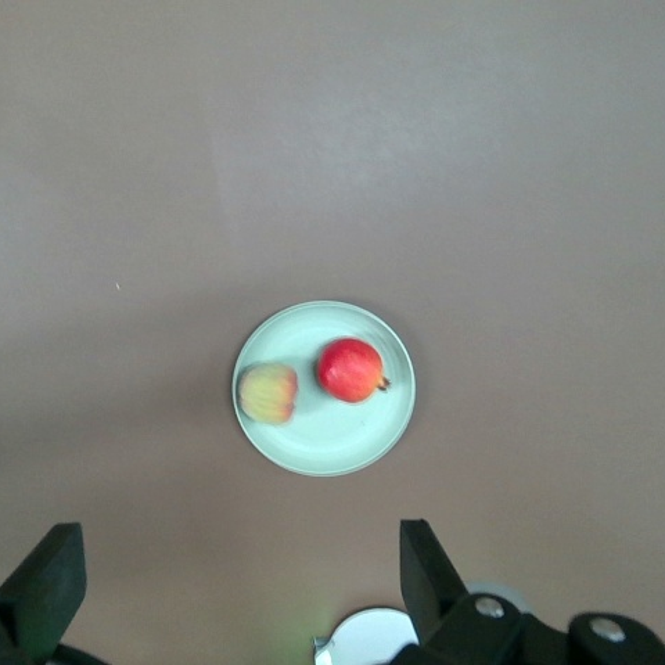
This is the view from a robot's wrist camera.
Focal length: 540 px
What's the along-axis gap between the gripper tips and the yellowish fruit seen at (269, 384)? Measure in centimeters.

44.5 cm from the fingertips.

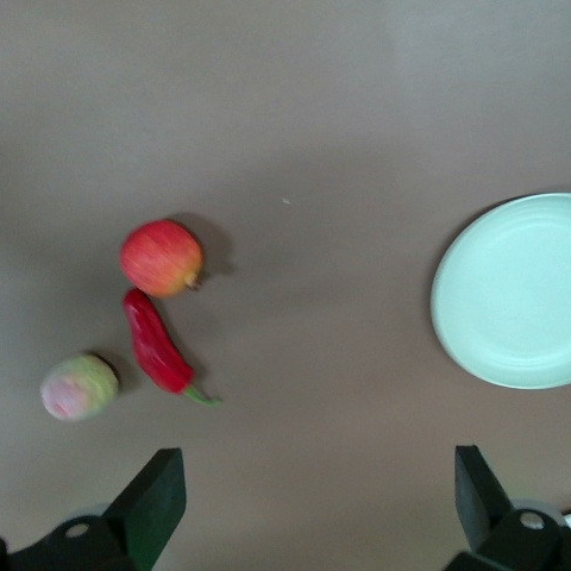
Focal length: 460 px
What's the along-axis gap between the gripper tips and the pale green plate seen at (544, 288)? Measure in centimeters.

33.7 cm from the fingertips.

